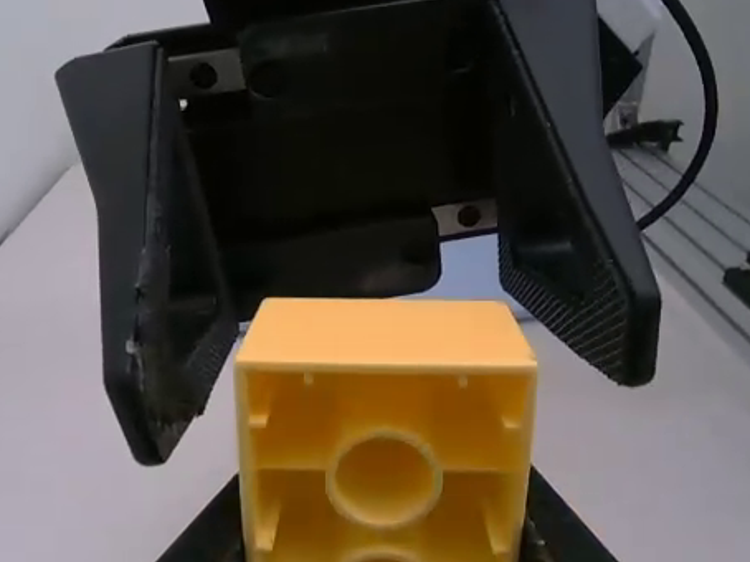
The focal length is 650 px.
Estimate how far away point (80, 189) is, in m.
0.818
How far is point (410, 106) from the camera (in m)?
0.141
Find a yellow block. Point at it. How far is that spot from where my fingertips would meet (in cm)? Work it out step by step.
Where the fingertips would meet: pixel (382, 496), depth: about 9.5 cm
Yellow block: pixel (385, 341), depth: about 7.2 cm
Ahead = object depth - fingertip depth = 7.2 - 9.5 = -2.3 cm
Right of the fingertips: about 0.0 cm
Down from the fingertips: about -2.6 cm
Straight-line distance = sqrt(ahead^2 + right^2 + down^2) = sqrt((-2.3)^2 + 0.0^2 + (-2.6)^2) = 3.5 cm
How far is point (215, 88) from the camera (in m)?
0.139
